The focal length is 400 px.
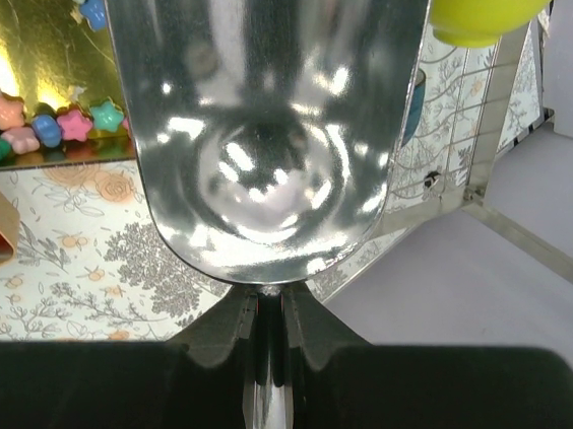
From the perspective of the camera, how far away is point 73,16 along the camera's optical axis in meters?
0.270

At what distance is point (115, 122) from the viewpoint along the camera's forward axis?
30.6 centimetres

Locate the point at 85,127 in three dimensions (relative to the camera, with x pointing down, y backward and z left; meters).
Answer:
(-0.066, -0.297, 0.152)

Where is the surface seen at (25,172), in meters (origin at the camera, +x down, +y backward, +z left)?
(-0.033, -0.312, 0.208)

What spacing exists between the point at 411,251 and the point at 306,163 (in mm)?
539

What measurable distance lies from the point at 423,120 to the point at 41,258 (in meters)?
0.421

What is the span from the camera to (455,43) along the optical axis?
1.056 feet

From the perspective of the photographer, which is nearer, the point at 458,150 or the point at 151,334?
the point at 151,334

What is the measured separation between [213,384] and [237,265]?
0.193 ft

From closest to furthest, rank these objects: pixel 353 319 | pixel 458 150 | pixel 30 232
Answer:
pixel 30 232, pixel 458 150, pixel 353 319

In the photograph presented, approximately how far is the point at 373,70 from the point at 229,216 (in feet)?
0.156

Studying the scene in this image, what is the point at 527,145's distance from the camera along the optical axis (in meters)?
0.614

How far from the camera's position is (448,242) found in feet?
1.906

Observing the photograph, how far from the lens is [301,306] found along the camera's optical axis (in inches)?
3.91

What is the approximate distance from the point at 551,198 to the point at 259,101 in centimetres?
58.9

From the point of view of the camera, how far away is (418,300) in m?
0.551

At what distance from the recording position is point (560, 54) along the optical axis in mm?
512

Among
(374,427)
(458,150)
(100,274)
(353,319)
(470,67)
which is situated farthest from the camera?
(353,319)

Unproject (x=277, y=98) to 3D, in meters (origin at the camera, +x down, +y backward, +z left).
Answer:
(-0.026, -0.090, 0.002)

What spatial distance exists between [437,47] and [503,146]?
0.243m

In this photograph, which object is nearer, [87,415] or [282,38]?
[87,415]

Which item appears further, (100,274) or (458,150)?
(458,150)

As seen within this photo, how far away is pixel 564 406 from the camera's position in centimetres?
3.1
